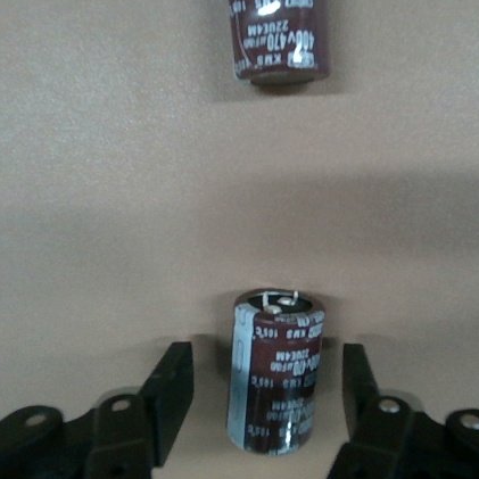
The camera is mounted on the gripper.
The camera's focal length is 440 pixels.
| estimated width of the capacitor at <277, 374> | 28 mm. |
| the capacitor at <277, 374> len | 53 mm. |
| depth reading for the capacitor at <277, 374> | 135 mm. |
